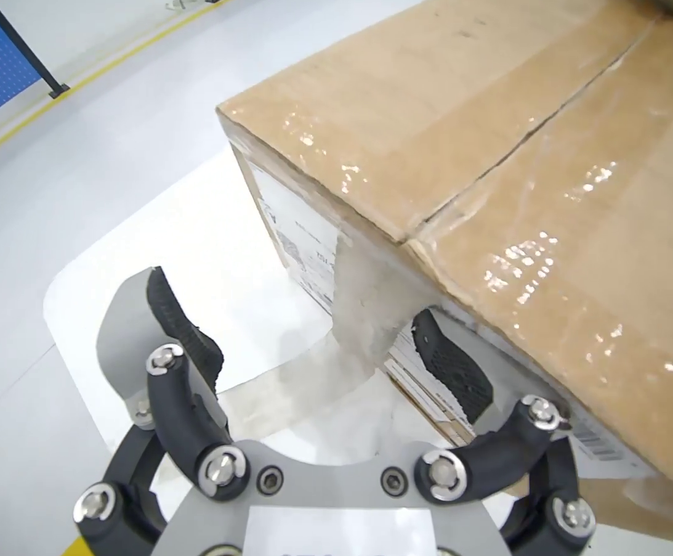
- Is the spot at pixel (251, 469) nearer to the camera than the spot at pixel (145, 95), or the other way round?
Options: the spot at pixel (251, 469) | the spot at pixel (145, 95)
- the spot at pixel (251, 469)
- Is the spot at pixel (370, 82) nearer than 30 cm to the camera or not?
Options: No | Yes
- Yes
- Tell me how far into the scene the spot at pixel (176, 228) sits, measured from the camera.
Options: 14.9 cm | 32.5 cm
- 32.5 cm
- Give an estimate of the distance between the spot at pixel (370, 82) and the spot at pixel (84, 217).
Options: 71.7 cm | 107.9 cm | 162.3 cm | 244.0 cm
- 162.3 cm
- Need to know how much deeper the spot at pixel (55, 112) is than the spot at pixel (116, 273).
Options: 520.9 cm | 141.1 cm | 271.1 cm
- 141.1 cm
